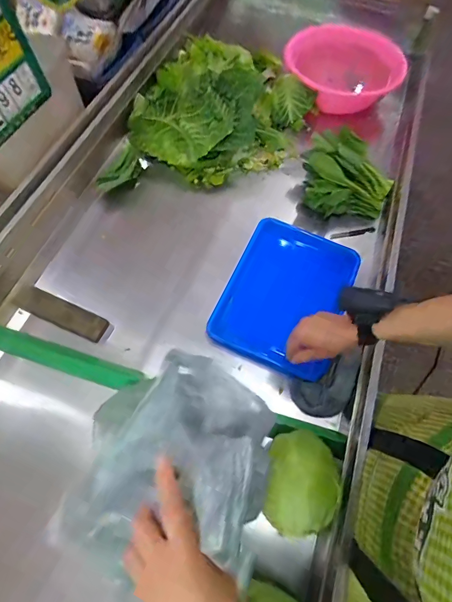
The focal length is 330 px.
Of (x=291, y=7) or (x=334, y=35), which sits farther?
(x=291, y=7)

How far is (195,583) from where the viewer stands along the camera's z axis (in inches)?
10.27

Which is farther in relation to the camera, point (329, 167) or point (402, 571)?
point (329, 167)

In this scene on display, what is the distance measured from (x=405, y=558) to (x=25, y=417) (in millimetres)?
914

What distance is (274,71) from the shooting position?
1058mm

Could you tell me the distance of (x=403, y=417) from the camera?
505 mm

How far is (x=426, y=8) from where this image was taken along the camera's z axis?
121.3cm

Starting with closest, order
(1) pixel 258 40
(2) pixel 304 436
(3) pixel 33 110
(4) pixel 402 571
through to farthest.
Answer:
(4) pixel 402 571 < (2) pixel 304 436 < (3) pixel 33 110 < (1) pixel 258 40

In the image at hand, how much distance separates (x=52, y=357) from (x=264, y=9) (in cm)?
146.9

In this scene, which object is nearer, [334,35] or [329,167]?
[329,167]

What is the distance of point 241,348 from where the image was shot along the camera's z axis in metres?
0.68

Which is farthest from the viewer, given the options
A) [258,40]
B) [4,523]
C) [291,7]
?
[258,40]

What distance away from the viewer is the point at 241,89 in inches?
33.57

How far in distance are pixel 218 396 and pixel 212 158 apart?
2.290ft

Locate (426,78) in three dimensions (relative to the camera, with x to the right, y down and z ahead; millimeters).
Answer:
(420, -468, 701)

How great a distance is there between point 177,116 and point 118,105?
0.951 feet

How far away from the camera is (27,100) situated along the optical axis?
0.64 m

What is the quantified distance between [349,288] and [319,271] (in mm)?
281

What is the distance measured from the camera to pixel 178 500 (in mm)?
303

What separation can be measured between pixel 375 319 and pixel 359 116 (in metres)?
0.85

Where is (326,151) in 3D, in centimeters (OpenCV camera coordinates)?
(24.1, -36.0, 80.1)

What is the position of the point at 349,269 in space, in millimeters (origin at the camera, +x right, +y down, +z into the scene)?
(276, -70, 748)

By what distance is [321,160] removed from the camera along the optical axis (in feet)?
2.54
